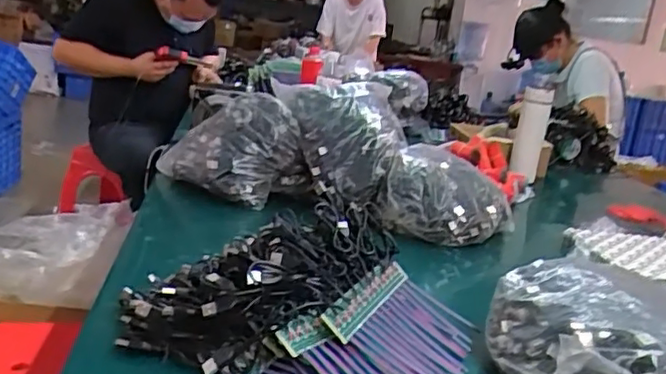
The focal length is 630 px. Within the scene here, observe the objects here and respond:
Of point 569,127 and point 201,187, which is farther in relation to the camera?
point 569,127

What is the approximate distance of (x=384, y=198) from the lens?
1.005 metres

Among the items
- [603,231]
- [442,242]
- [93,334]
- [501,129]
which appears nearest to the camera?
[93,334]

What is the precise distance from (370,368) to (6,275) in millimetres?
1224

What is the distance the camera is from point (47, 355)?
0.997m

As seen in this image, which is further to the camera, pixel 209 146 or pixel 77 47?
pixel 77 47

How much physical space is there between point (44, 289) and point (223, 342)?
40.17 inches

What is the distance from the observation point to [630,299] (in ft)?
1.800

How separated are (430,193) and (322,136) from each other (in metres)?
0.207

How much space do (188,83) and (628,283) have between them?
191.0 centimetres

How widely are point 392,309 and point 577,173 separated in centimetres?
128.4

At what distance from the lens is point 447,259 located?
0.974m

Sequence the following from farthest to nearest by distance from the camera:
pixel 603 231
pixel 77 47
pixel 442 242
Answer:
pixel 77 47, pixel 603 231, pixel 442 242

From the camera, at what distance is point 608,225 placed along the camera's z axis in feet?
3.721

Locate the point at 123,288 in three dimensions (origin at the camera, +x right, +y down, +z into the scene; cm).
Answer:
(-21.6, 10.5, 65.3)

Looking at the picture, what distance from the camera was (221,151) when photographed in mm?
1054

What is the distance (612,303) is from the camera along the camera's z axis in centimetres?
54.7

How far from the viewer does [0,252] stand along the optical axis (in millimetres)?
1471

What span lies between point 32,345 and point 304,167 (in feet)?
1.714

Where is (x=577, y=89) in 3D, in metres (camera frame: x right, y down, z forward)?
(0.948, -0.378, 2.456)

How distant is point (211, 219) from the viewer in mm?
1032

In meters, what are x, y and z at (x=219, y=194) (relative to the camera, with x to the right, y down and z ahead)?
(-0.189, 0.013, 1.057)

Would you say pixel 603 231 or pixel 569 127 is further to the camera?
pixel 569 127
